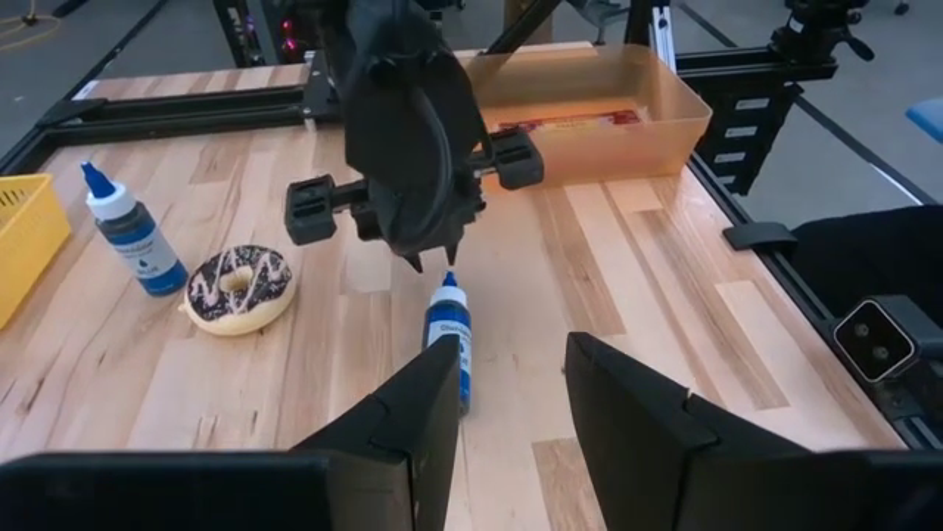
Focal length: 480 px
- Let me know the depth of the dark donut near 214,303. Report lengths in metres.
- 0.354 metres
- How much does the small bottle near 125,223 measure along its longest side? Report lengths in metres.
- 0.116 metres
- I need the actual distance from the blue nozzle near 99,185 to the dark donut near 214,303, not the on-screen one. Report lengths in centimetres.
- 11.4 centimetres
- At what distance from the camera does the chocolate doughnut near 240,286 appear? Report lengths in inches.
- 14.9 inches
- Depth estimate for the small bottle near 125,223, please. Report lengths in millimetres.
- 352 millimetres
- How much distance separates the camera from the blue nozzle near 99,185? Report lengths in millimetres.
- 338 millimetres
